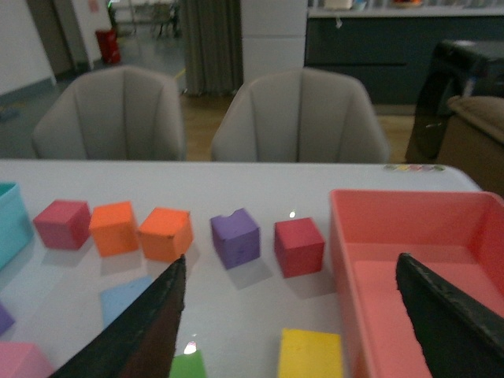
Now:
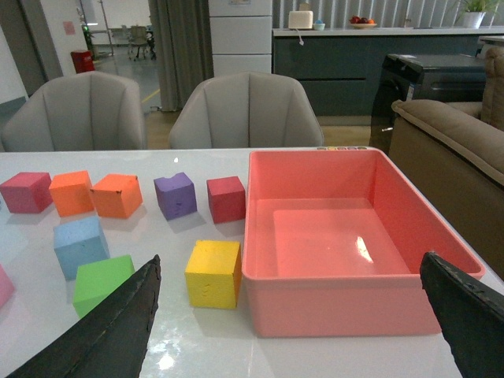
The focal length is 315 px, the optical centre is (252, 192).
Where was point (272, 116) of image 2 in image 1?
[327, 122]
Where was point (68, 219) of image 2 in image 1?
[111, 262]
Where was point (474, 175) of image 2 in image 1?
out of view
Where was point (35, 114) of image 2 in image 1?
[65, 114]
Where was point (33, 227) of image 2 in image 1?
[71, 271]
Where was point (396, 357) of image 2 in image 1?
out of view
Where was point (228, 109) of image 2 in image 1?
[277, 112]
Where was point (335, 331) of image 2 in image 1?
out of view
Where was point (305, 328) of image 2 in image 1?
out of view
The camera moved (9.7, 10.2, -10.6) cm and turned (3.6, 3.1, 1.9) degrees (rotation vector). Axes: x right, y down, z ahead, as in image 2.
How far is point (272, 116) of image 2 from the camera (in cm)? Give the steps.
Same point in image 1: (327, 122)
Lens distortion: small
With the camera's turn undone = (327, 122) rotated by (-3.6, -3.1, -1.9) degrees = (306, 141)
Parallax in x = 306 − 272 = 34 px
Pixels from centre = 306 − 252 = 54 px
Depth = (focal length × move right − pixels from centre × move ahead) / parallax = (315 × 9.7 − 54 × (-10.6)) / 34 = (3055.5 − (-572.4)) / 34 = 3627.9 / 34 = 106.7 cm
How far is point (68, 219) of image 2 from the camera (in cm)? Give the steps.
Same point in image 1: (111, 262)
Lens distortion: small
With the camera's turn undone = (111, 262) rotated by (-3.6, -3.1, -1.9) degrees = (90, 290)
Parallax in y = 290 − 219 = 71 px
Pixels from centre = 290 − 192 = 98 px
Depth = (focal length × move down − pixels from centre × move ahead) / parallax = (315 × 10.2 − 98 × (-10.6)) / 71 = (3213 − (-1038.8)) / 71 = 4251.8 / 71 = 59.9 cm
